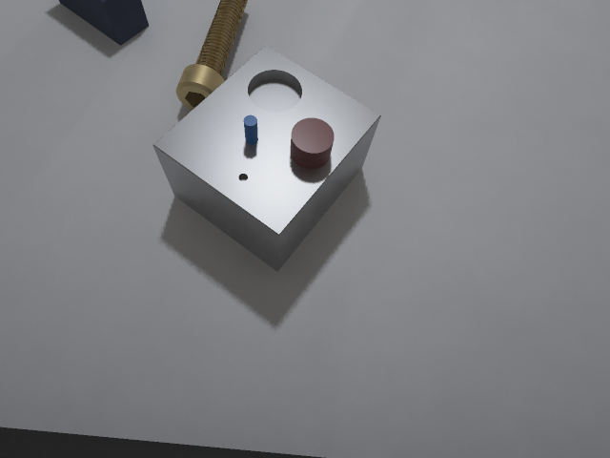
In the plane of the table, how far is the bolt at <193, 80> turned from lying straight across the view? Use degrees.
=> 80 deg
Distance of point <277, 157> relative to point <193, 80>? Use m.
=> 0.10 m
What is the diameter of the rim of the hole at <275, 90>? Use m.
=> 0.03 m
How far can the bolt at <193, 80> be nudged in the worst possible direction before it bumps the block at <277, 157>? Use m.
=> 0.02 m
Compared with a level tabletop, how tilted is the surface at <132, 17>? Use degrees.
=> 90 deg
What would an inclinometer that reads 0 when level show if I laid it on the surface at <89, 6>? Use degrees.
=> 90 deg
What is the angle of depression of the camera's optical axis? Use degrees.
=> 65 deg
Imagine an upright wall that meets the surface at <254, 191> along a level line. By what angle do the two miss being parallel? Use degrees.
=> 90 deg
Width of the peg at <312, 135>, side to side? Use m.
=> 0.02 m
